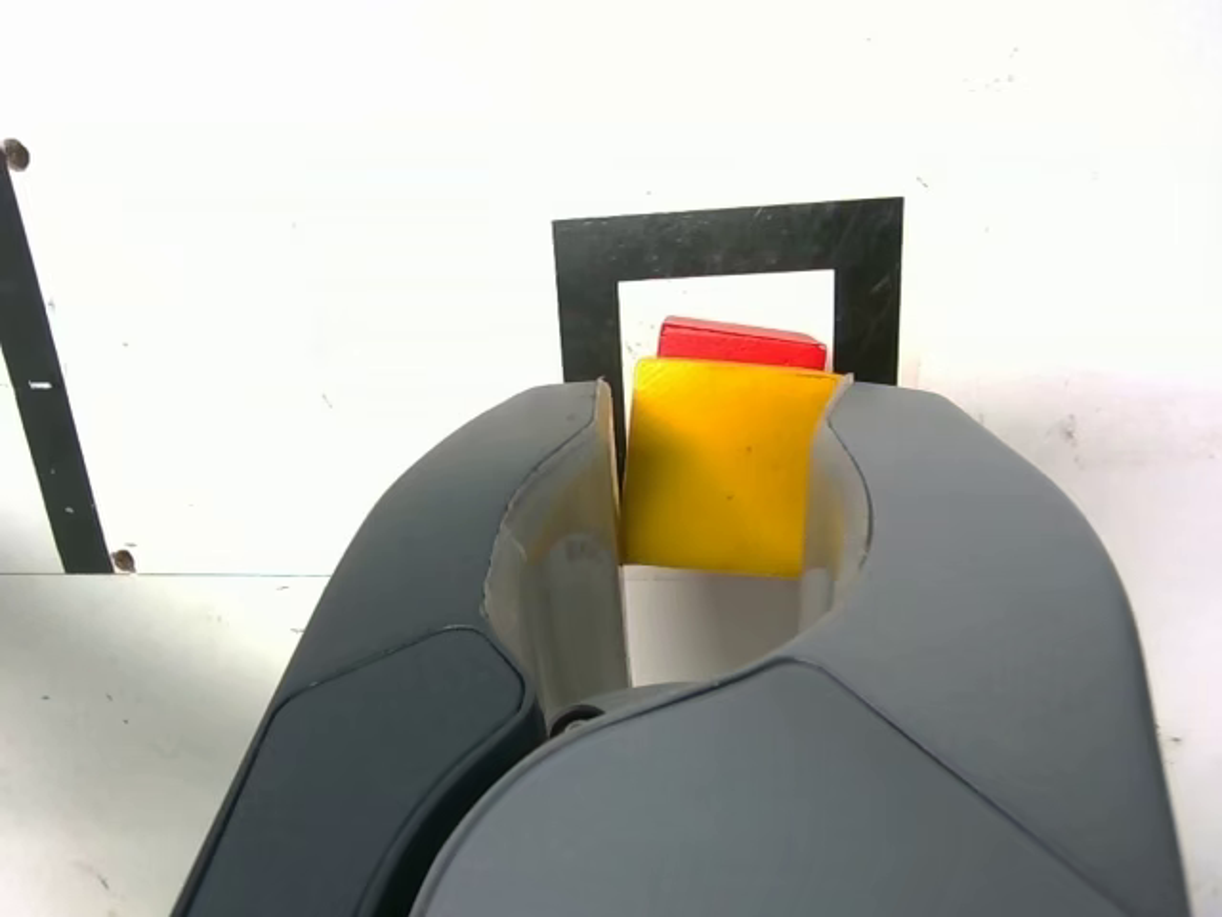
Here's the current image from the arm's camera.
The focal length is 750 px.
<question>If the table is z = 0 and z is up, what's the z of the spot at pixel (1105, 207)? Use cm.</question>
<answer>roughly 0.0 centimeters</answer>
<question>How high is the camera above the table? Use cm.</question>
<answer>roughly 22.1 centimeters</answer>
